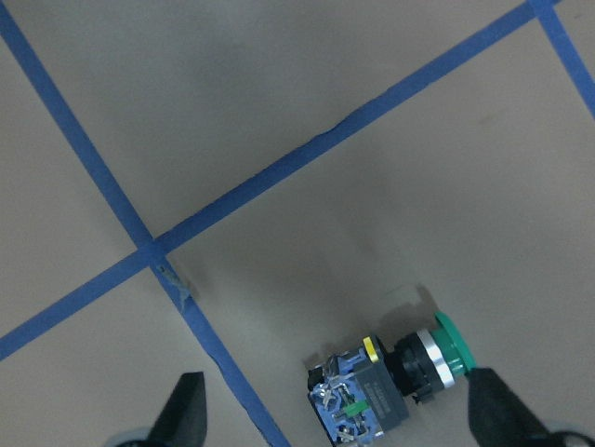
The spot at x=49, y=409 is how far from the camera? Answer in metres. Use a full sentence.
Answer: Along the camera's viewing axis, the spot at x=49, y=409 is 0.230 metres out.
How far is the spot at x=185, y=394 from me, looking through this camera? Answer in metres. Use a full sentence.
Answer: The distance between the lens and the spot at x=185, y=394 is 0.129 metres.
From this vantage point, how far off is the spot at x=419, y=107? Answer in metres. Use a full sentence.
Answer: The camera is separated from the spot at x=419, y=107 by 0.225 metres.
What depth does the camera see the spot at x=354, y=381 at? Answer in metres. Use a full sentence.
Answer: In camera coordinates, the spot at x=354, y=381 has a depth of 0.203 metres.
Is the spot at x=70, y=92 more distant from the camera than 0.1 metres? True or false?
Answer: true
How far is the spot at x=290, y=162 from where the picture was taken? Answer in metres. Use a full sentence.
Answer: Looking through the camera, the spot at x=290, y=162 is about 0.225 metres away.
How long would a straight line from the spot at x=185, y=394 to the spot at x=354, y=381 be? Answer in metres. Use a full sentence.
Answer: Between the spot at x=185, y=394 and the spot at x=354, y=381, the distance is 0.098 metres.
